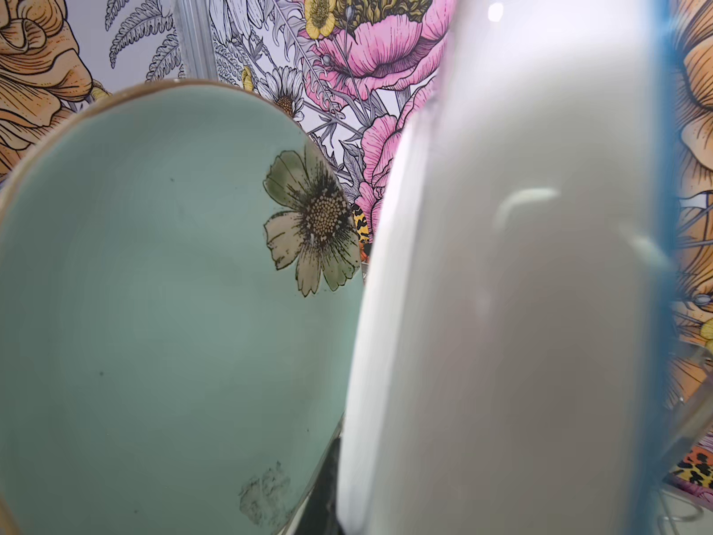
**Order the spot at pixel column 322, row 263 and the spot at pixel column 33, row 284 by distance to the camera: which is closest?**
spot at pixel column 33, row 284

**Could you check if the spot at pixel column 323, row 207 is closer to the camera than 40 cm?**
Yes

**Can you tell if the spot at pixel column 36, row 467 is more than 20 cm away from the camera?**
No

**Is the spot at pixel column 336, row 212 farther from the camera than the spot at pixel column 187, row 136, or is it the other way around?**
spot at pixel column 336, row 212

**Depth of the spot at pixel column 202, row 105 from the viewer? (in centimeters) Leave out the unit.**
11.6

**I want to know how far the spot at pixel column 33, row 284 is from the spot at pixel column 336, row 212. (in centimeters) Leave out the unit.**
15.7

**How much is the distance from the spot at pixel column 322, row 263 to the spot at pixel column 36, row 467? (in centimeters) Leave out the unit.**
15.4

